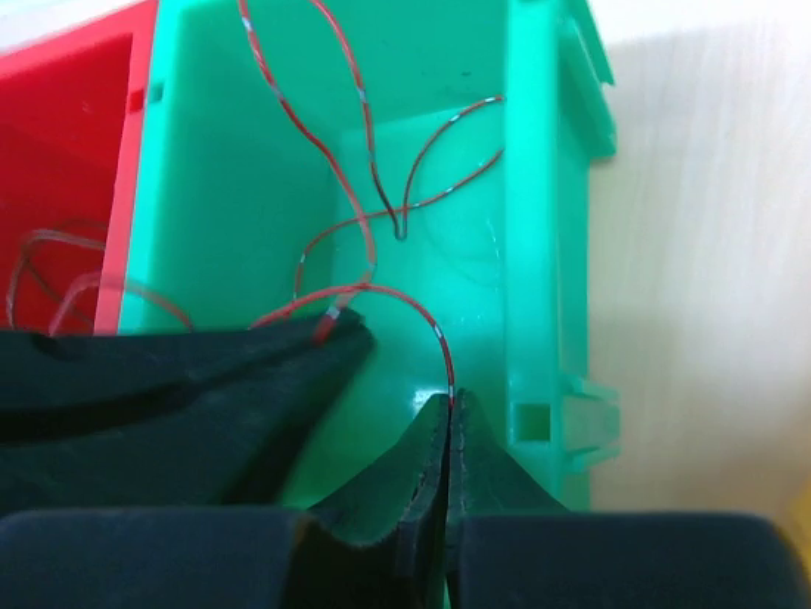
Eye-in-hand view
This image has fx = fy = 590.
camera range to the red bin at <74, 87>:
0.19 metres.
side shift to align with the red bin at <74, 87>:
0.13 metres left.
